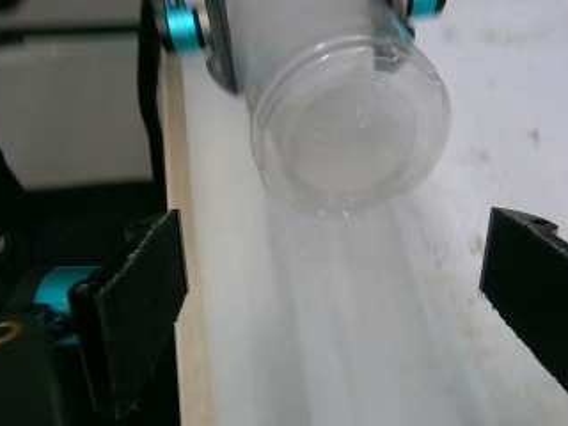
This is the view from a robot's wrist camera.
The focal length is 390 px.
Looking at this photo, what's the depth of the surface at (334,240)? 24.2 centimetres
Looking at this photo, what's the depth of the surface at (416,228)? 24.7 centimetres
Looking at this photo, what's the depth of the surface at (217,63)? 13.2 centimetres
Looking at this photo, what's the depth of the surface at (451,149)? 28.1 centimetres
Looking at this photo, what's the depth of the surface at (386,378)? 20.1 centimetres
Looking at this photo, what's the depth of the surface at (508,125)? 29.5 centimetres
